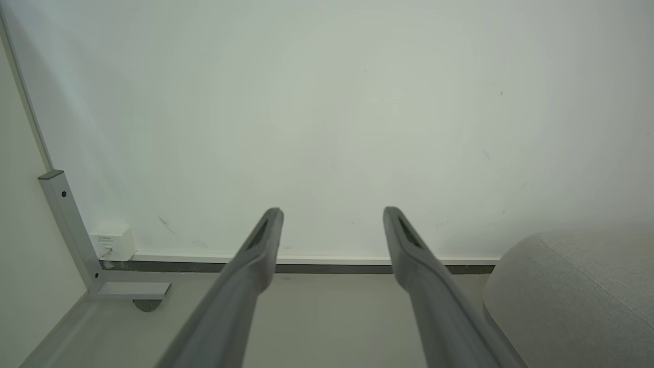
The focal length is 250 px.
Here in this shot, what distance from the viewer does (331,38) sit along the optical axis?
21.36 inches

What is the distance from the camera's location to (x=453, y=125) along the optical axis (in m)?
0.649

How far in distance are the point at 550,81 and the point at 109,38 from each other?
3.431ft

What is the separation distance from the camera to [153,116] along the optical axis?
579 millimetres

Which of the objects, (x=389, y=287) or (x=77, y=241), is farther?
(x=389, y=287)

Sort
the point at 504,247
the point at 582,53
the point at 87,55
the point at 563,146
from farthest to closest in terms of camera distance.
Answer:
the point at 504,247 > the point at 563,146 > the point at 582,53 > the point at 87,55

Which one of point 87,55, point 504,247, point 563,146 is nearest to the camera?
point 87,55

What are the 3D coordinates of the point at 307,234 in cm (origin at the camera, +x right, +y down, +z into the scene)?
(-5.9, 12.1, 76.2)

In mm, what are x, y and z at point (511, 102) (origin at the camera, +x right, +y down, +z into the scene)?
(481, -240, 632)

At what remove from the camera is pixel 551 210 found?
0.800 m

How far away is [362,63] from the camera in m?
0.570

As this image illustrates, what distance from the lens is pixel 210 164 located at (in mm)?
640

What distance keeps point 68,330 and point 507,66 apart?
4.045 ft

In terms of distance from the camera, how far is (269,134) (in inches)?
24.43

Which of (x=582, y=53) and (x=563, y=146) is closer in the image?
(x=582, y=53)

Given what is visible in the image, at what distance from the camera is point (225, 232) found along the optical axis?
0.734 meters

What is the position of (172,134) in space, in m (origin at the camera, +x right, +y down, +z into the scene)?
(-0.375, -0.146, 0.599)

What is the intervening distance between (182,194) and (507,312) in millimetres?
855

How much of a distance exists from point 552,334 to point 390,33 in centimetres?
69.2

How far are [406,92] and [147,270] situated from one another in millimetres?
897

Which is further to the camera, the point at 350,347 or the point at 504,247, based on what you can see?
the point at 504,247

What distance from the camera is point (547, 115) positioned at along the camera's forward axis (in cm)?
65.3

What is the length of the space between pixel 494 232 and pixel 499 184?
18.2cm
